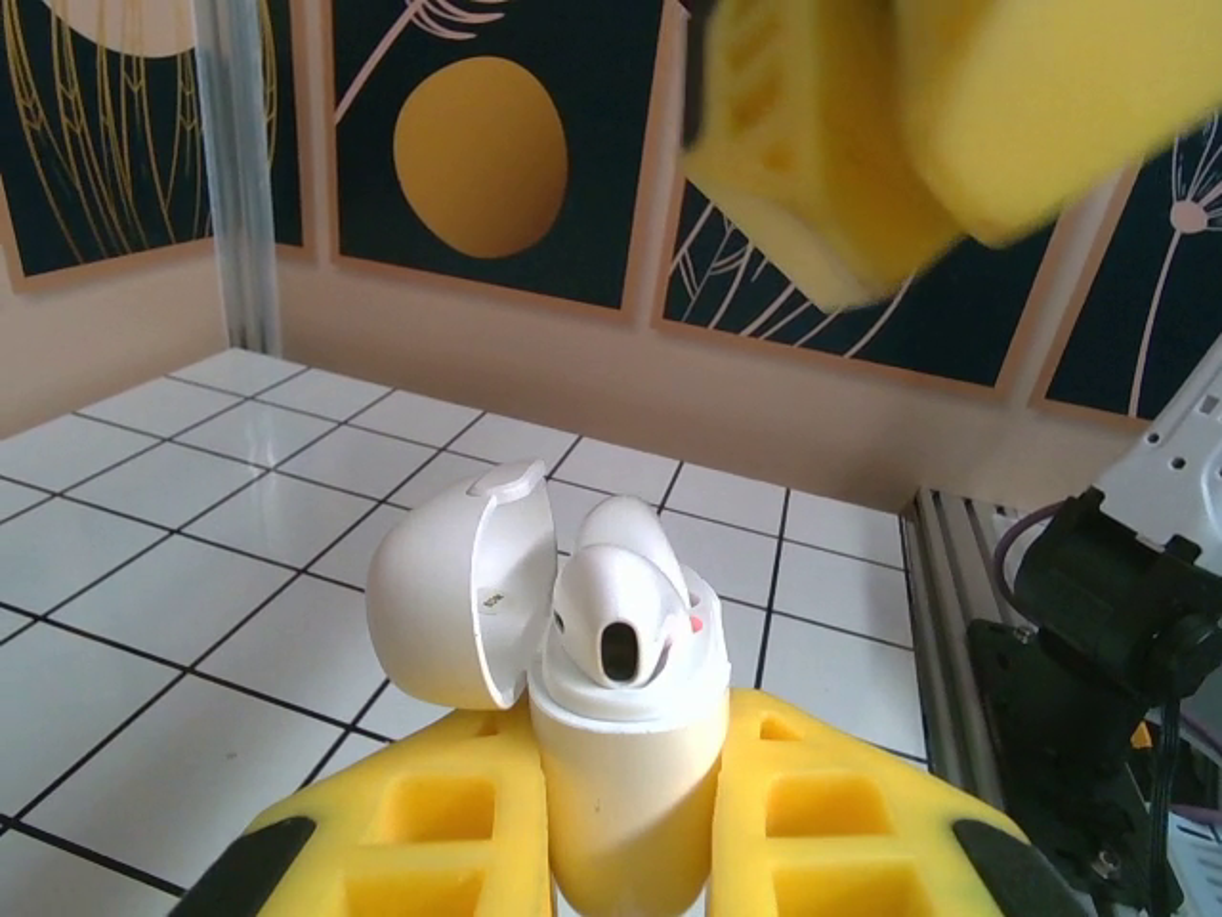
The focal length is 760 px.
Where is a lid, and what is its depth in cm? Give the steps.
Position in the image: (464, 572)
Opposite edges: (462, 482), (462, 707)
Size in pixels = 707 - 482 = 225 px
Real size: about 2.3 cm
Distance from the camera = focal length * real size / size in pixels = 760 * 2.3 / 225 = 7.8 cm
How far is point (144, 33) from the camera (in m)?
0.64
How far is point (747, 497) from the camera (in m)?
0.67
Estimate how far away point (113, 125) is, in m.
0.64
